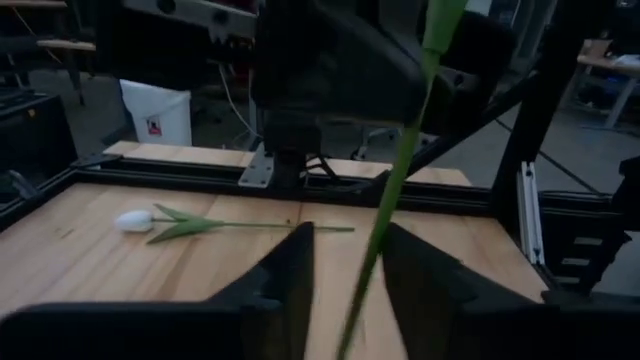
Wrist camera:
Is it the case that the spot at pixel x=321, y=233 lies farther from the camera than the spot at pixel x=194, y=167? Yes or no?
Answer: no
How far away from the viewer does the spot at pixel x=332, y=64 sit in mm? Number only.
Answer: 106
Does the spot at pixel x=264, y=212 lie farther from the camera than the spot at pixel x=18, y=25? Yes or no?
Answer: no
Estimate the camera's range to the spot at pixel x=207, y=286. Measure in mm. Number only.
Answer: 373
